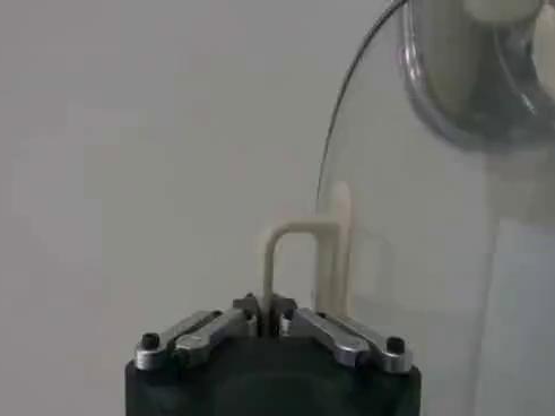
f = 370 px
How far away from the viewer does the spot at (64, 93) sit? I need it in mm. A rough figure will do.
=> 480
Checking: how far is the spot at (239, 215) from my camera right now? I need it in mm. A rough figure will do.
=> 521
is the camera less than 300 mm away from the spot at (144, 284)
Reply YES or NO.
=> NO
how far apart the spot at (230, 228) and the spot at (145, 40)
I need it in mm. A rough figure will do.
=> 275
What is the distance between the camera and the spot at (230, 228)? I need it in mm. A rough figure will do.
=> 524
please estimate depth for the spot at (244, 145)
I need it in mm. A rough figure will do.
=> 503
